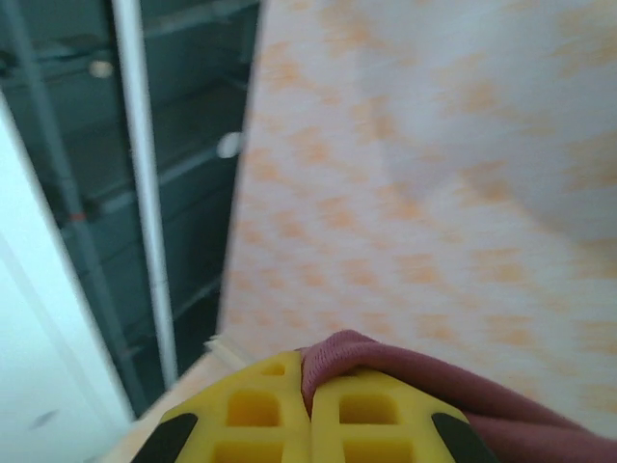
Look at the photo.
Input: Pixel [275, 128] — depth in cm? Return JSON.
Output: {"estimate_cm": 46.7}
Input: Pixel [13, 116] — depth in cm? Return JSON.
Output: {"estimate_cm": 129.4}
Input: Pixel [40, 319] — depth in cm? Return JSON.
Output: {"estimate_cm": 110.7}
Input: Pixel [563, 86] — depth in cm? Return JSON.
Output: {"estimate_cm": 29.4}
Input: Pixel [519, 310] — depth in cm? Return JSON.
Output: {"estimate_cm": 40.4}
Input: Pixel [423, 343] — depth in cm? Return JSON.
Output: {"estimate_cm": 49.8}
